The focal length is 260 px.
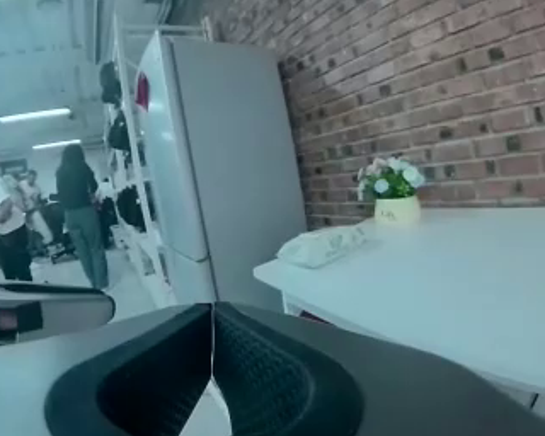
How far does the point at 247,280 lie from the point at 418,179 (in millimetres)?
681

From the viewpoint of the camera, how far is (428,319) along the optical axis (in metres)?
0.328

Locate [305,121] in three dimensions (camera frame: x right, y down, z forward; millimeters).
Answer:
(157, -420, 1096)

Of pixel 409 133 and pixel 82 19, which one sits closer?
pixel 409 133

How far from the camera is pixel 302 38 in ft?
3.121

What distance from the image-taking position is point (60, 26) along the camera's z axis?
1600mm

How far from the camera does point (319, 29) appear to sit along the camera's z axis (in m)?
0.878

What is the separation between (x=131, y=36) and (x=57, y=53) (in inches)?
84.33

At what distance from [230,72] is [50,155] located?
13.191 ft

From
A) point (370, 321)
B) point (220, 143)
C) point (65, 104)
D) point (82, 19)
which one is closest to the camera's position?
point (370, 321)

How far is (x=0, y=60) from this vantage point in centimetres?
159.7

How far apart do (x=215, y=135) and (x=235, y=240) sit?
0.396 m

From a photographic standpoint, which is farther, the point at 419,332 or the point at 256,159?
the point at 256,159

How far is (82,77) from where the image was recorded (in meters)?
2.619

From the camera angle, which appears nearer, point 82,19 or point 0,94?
point 82,19

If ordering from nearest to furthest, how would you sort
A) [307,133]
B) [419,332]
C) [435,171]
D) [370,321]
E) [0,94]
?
[419,332] → [370,321] → [435,171] → [307,133] → [0,94]

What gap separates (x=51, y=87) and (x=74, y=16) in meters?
1.629

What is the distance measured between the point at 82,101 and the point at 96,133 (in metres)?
0.609

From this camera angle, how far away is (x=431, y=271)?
43.9cm

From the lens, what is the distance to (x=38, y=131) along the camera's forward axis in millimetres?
2870

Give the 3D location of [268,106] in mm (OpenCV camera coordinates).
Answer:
(-7, -460, 1005)

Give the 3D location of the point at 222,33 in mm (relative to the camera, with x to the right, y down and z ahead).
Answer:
(-281, -1164, 1344)

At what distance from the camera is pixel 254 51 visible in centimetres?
94.5
